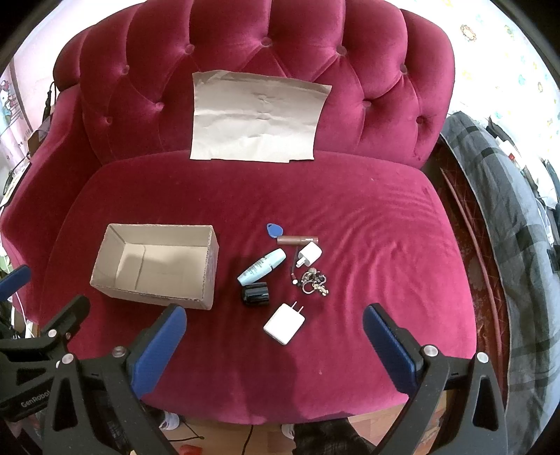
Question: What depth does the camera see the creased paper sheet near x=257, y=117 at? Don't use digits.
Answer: eighteen inches

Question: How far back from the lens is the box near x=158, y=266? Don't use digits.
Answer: fourteen inches

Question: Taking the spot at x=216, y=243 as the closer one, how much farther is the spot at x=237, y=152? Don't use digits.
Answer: five inches

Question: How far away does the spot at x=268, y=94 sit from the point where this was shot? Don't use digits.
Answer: sixteen inches

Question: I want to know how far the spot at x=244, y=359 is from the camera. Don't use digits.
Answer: twelve inches

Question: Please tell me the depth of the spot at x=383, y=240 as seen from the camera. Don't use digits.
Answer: sixteen inches

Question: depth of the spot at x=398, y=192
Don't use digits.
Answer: nineteen inches

